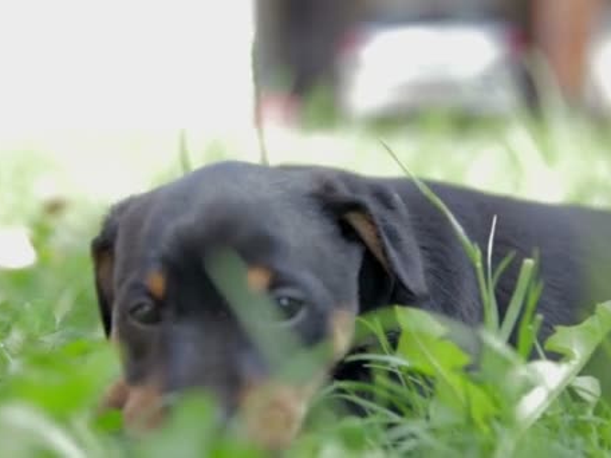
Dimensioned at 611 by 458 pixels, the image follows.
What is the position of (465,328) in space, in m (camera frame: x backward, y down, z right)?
(-2.96, 0.22, 0.36)

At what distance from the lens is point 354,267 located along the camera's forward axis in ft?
10.0

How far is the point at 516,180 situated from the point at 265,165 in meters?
2.91

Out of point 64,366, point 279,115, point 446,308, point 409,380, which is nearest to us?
point 64,366

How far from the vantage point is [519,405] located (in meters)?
2.28

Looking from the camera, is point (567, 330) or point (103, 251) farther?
point (103, 251)

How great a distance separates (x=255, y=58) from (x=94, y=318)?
3.18ft

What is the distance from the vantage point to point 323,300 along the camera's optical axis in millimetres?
2835

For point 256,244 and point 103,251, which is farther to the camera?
point 103,251

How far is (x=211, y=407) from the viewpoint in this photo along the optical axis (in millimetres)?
1854

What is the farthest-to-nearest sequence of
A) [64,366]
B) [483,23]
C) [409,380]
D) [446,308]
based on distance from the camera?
[483,23]
[446,308]
[409,380]
[64,366]

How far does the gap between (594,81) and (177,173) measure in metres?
11.4

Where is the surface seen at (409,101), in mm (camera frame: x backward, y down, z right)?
(-16906, -1635, 1327)

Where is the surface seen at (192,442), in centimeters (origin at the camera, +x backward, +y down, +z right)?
(-181, 29, -15)

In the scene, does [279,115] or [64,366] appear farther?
[279,115]

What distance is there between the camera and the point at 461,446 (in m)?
2.30

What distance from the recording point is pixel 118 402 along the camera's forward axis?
286 centimetres

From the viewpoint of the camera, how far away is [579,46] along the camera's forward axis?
13.6 meters

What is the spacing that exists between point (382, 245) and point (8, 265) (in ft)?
5.89

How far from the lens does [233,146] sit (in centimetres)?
802

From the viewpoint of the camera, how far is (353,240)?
3.12 meters

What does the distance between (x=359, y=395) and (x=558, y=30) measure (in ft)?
37.3

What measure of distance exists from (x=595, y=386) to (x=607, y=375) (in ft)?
2.10
